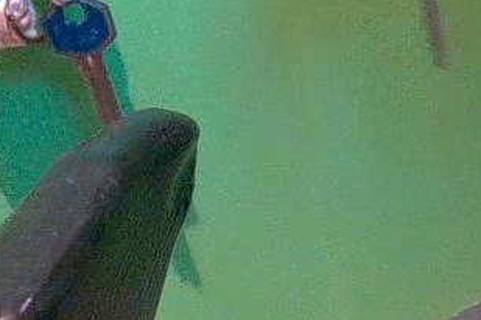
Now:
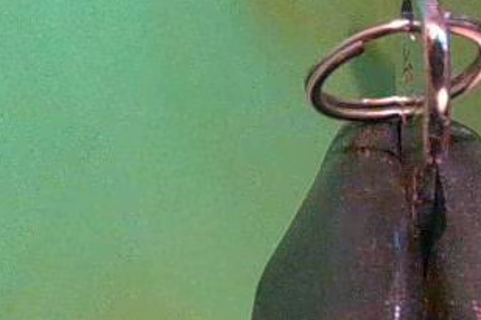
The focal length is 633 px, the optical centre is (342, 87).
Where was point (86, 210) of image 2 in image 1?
[263, 109]
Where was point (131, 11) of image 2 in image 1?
out of view
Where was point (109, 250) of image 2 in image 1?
[278, 144]
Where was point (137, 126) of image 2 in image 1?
[305, 46]
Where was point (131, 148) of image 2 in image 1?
[299, 64]
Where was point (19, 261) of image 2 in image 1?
[215, 141]
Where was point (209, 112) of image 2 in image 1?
[360, 41]
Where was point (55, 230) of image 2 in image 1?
[241, 121]
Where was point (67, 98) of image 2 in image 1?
[255, 19]
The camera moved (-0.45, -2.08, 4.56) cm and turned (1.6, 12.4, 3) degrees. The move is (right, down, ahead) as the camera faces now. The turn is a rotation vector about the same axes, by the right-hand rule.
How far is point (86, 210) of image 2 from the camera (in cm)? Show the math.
Match in image 1: (263, 109)
Lens distortion: small
Corrected for the turn = (263, 109) rotated by (-1.6, -12.4, -3) degrees = (119, 136)
Disparity in y = 136 - 210 = -74 px
Pixels from centre = 136 - 87 = 49 px
Depth = (focal length * move down - pixels from centre * move ahead) / disparity = (633 * (-2.08) - 49 * 4.56) / (-74) = (-1316.64 - 223.44) / (-74) = -1540.08 / (-74) = 20.8 cm
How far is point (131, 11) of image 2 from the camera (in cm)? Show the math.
Match in image 1: out of view, so can't triangulate
Depth ≈ 20.2 cm
